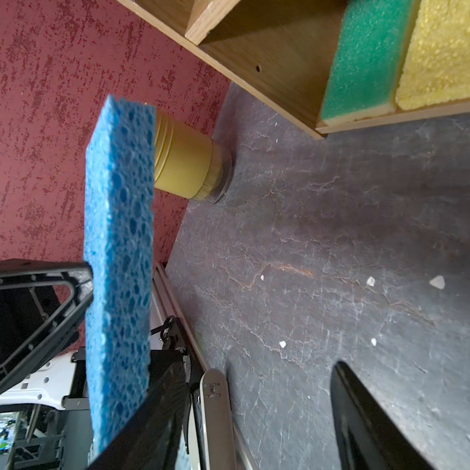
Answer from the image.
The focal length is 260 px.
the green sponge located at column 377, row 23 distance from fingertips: 10.7 in
